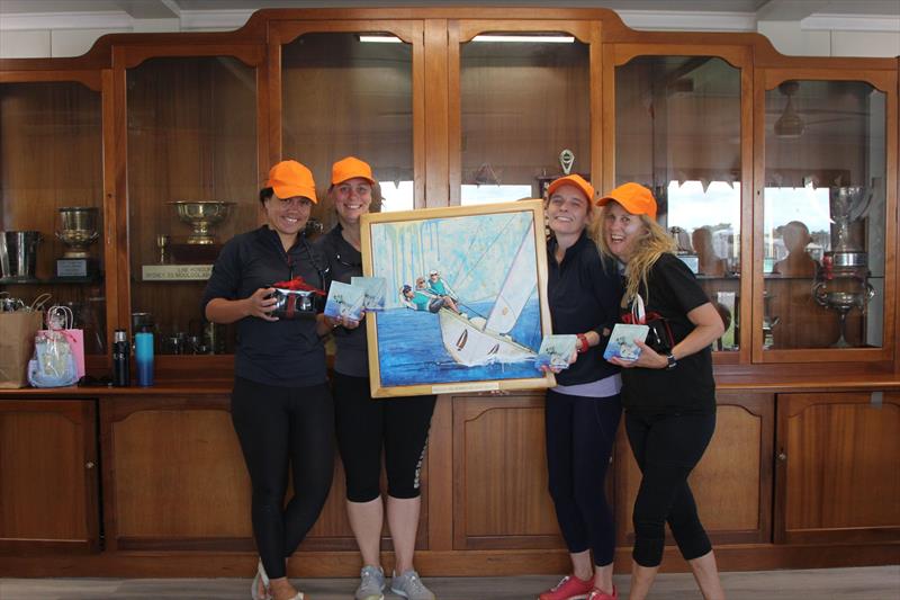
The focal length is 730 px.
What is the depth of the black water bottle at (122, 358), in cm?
305.7
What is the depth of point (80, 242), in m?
3.363
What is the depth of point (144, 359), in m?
3.064
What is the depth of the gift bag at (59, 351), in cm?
304.9
